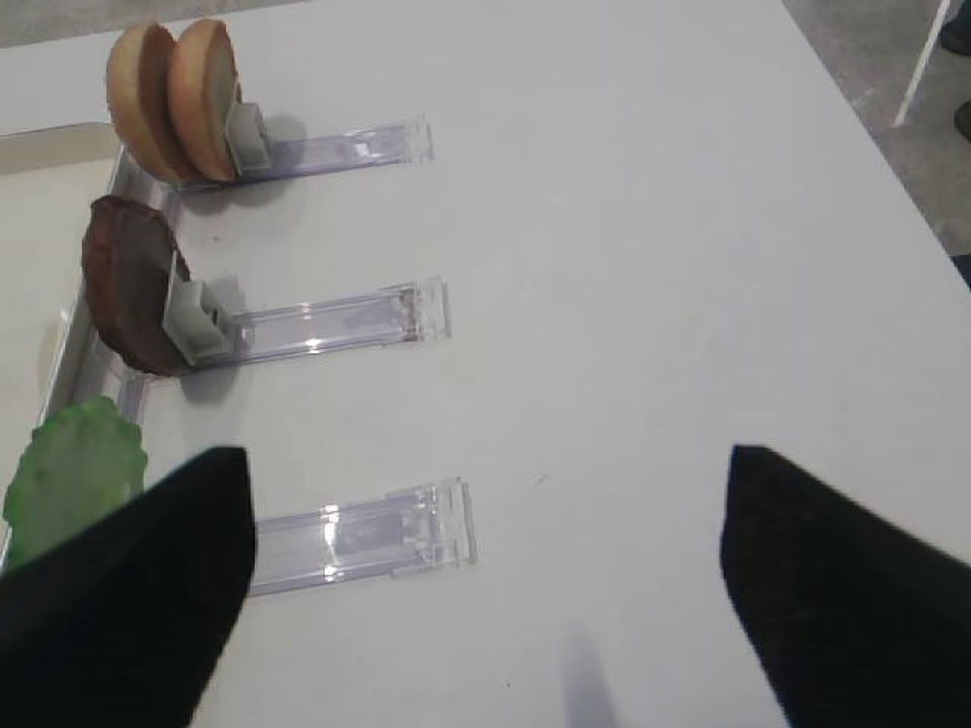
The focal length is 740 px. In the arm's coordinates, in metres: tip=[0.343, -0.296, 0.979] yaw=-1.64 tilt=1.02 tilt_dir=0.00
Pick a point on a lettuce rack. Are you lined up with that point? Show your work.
Lettuce rack: pixel (364, 531)
Going straight down, the gripper lands at: (547, 723)
Gap right in the image ~ -0.079 m
Gap up in the image ~ 0.080 m
Image right, in the arm's axes = (cos(yaw), sin(yaw)) = (cos(-1.64), sin(-1.64)) = (-0.069, -0.998)
Image up, in the arm's axes = (-sin(yaw), cos(yaw)) = (0.998, -0.069)
Move = gap right * image right + gap up * image up = -0.079 * (-0.069, -0.998) + 0.080 * (0.998, -0.069) = (0.085, 0.073) m
Goal = tip + move = (0.343, -0.296) + (0.085, 0.073) = (0.428, -0.223) m
Length of the move = sqrt(0.085**2 + 0.073**2) = 0.112 m
Lined up (within 0.02 m)? 0.112 >= 0.02, so no
